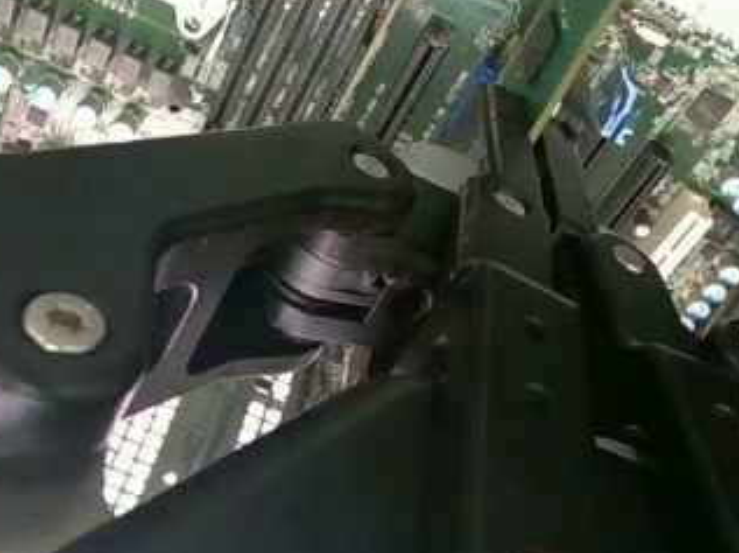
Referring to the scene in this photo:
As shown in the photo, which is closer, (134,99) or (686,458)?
(686,458)

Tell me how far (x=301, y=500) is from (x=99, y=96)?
0.259 metres

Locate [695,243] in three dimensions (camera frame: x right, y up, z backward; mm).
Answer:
(112, 11, -309)

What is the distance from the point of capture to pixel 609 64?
27.1 centimetres

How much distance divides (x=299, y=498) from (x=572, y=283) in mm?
66

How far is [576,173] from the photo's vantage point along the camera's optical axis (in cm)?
15.4

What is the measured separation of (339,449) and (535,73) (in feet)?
0.352

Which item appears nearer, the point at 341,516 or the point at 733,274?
the point at 341,516

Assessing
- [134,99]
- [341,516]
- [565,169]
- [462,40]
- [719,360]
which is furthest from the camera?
[134,99]

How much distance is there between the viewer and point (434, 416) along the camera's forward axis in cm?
8.8

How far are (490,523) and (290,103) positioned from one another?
0.791 feet

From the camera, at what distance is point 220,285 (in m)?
0.105

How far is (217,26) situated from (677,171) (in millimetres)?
154

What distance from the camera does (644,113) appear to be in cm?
28.5

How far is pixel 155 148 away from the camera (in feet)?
0.333

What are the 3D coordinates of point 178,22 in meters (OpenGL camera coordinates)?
(-0.059, 0.079, -0.286)

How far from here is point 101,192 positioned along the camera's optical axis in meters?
0.092

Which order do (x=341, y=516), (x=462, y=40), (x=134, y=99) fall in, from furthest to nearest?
(x=134, y=99) > (x=462, y=40) > (x=341, y=516)

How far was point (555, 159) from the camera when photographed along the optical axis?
6.06 inches

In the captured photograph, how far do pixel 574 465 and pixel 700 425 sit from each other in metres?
0.019

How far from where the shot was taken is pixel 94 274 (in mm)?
82

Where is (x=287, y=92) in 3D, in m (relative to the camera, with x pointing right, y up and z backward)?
(-0.026, 0.059, -0.295)

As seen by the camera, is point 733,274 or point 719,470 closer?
point 719,470
